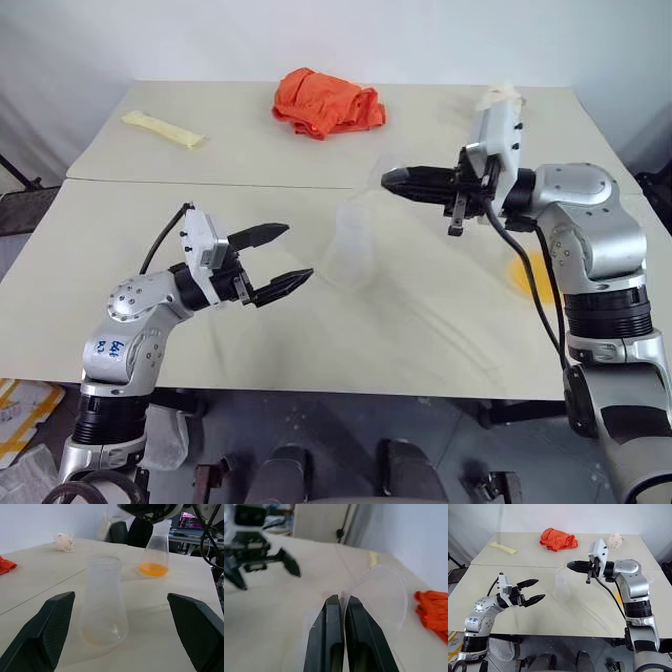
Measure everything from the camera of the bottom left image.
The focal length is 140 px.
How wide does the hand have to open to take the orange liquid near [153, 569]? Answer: 4.3 cm
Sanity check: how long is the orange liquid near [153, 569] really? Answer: 9.0 cm
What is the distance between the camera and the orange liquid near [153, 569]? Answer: 43.4 cm
